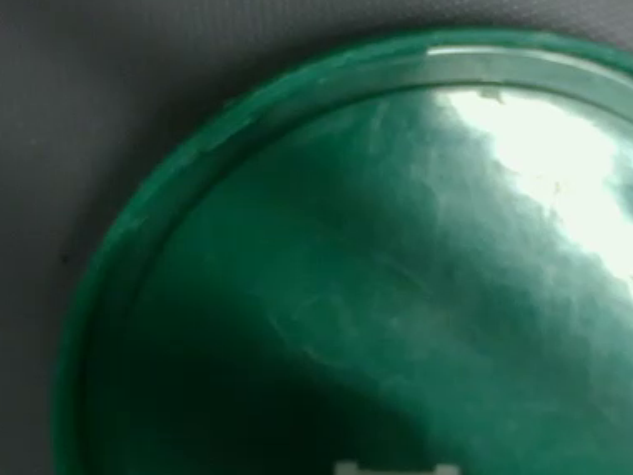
What is the distance between the camera and the point at (22, 444)?
1: 0.074 m
2: 0.119 m
3: 0.046 m
4: 0.192 m
2: 0.119 m
what is distance of the point at (603, 382) to the camera
1: 0.063 m
2: 0.220 m
3: 0.118 m
4: 0.410 m
3: 0.118 m
Can you tell how far the point at (425, 410) is from the camera?
1: 0.118 m
2: 0.251 m
3: 0.055 m
4: 0.026 m
1: 0.118 m
What is the distance between the camera and the point at (182, 100)?
1: 0.052 m
2: 0.026 m
3: 0.107 m
4: 0.220 m
3: 0.107 m
Say the depth of the point at (285, 189).
1: 0.110 m
2: 0.186 m
1: 0.110 m
depth from camera for the point at (323, 157)
1: 0.109 m
2: 0.064 m
1: 0.109 m
The point at (527, 405) is how far from the camera?
1: 0.119 m
2: 0.040 m
3: 0.069 m
1: 0.119 m
How far apart, point to point, are the point at (22, 444) and the point at (182, 100)?
1: 0.024 m
2: 0.045 m
2: 0.045 m
